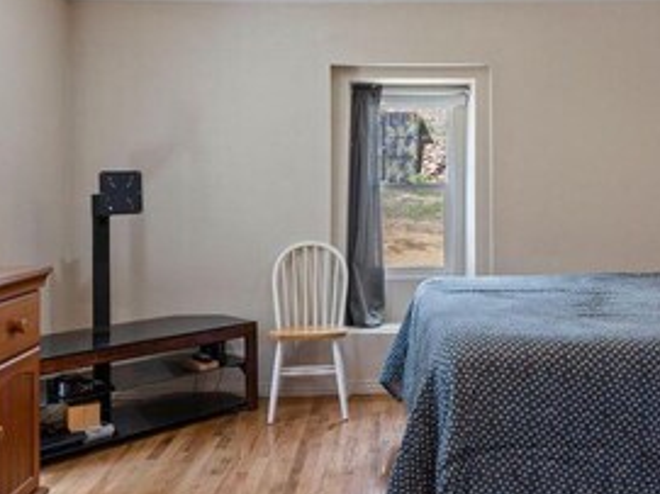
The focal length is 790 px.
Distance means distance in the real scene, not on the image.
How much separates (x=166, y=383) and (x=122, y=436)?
889 mm

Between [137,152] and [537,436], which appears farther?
[137,152]

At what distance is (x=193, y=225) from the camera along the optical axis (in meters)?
4.70

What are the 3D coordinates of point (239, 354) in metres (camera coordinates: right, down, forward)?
(-0.51, 0.63, 4.67)

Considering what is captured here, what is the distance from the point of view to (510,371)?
2.07 m

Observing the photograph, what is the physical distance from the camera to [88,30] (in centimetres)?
470

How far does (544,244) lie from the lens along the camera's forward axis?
4.52 meters

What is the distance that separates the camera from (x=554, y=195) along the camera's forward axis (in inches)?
178

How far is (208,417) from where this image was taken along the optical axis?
415 cm

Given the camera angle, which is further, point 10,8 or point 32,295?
point 10,8

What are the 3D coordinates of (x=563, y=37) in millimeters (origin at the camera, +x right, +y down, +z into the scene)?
(1360, -1206, 4514)

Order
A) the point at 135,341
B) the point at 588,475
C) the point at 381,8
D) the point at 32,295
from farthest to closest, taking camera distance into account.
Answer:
the point at 381,8 → the point at 135,341 → the point at 32,295 → the point at 588,475

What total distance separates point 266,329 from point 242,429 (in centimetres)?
84

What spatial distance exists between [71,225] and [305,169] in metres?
1.37

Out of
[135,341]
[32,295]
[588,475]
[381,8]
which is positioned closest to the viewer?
[588,475]

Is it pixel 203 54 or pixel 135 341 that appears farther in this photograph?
pixel 203 54

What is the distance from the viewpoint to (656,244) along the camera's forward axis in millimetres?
4459

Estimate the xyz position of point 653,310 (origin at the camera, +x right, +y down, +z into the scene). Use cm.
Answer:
(112, 22, 262)

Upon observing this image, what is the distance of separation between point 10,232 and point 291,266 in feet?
4.81

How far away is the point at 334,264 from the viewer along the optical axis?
4.58 metres

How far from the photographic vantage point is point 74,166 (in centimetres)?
471

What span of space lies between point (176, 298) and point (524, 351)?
2.98 m

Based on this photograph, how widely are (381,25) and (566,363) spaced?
3.02 metres
